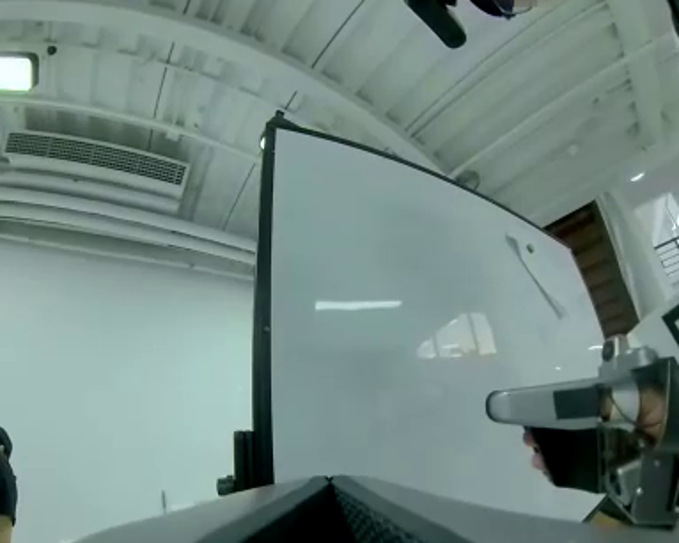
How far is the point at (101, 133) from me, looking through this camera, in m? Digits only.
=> 1.33
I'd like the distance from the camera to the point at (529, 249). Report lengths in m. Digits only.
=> 0.73
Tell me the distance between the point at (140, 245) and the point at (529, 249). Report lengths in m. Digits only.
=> 2.38
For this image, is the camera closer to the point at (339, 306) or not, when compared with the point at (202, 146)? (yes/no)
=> yes
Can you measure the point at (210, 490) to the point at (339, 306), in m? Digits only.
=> 1.86
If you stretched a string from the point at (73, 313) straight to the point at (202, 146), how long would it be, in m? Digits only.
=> 1.48
